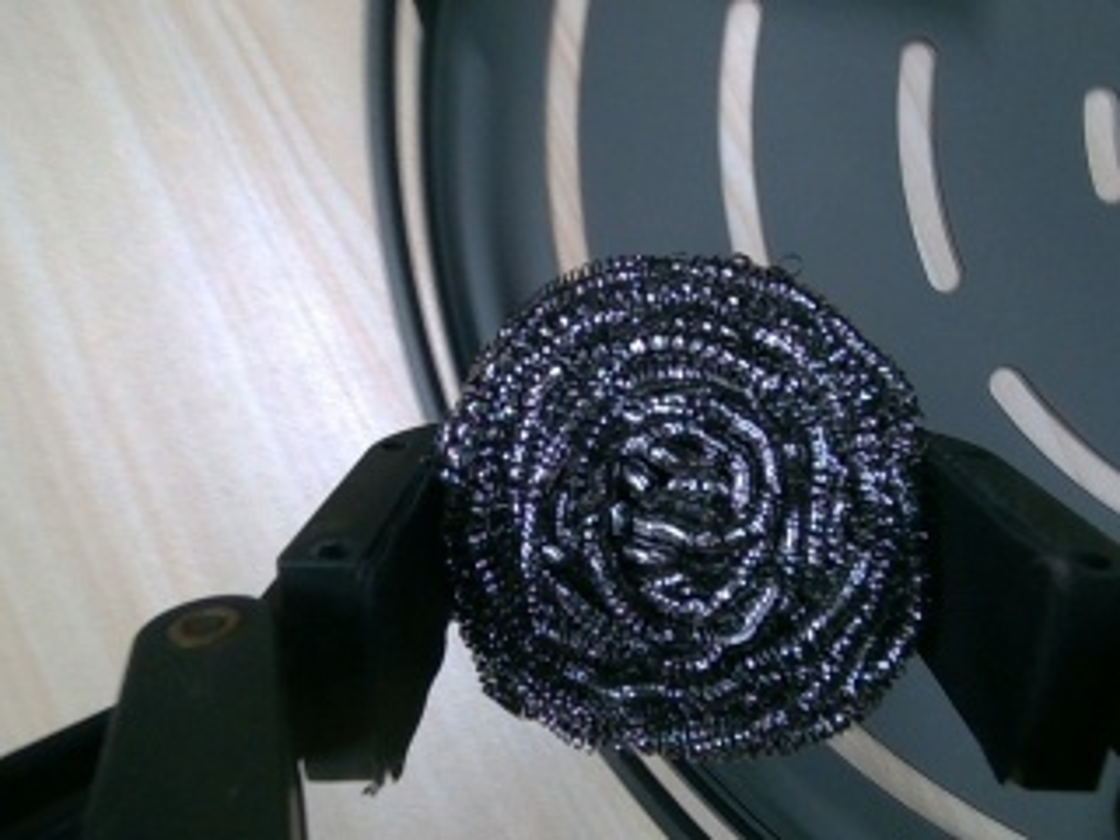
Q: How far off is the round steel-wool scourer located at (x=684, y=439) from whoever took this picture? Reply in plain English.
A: Roughly 7.7 centimetres from the viewpoint.
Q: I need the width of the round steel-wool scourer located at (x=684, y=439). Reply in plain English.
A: 5.0 centimetres
